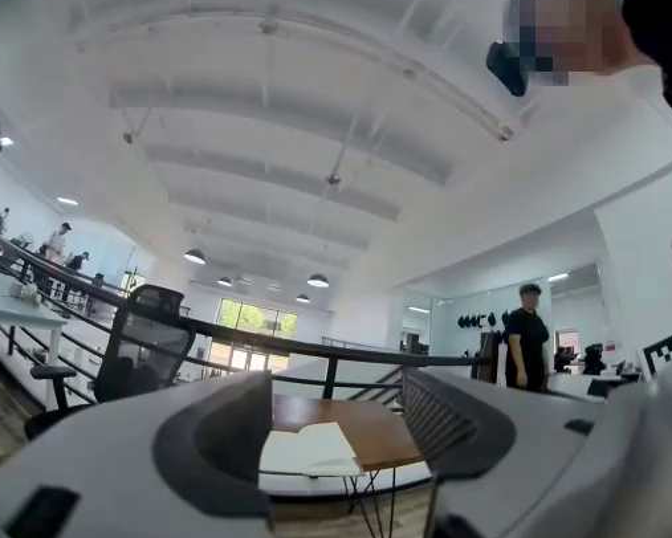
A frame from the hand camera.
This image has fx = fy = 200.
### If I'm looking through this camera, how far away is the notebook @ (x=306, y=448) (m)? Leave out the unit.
0.44

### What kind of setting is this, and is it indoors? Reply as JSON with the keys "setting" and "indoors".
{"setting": "open office or workshop", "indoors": true}

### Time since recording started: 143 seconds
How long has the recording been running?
143 seconds

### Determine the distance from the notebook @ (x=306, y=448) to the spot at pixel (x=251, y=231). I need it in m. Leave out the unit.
5.46

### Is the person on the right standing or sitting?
Standing

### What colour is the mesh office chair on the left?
Black

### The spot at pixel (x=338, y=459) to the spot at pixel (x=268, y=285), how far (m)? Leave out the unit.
6.04

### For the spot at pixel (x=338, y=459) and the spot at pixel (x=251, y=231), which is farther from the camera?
spot at pixel (x=251, y=231)

